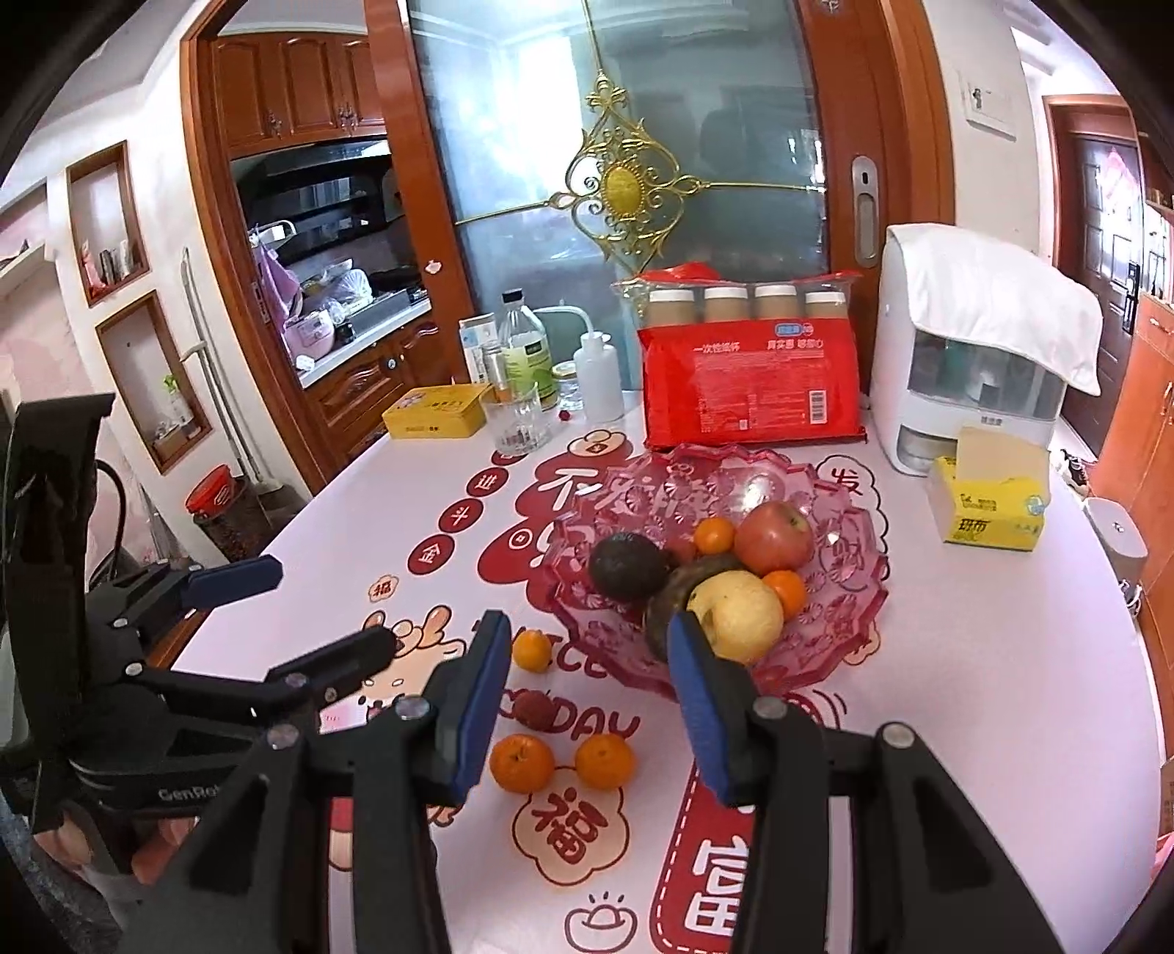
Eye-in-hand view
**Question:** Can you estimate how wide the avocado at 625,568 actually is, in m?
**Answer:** 0.058 metres or so.

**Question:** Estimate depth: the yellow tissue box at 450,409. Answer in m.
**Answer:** 0.670 metres from the camera.

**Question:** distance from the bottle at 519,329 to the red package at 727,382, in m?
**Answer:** Around 0.330 metres.

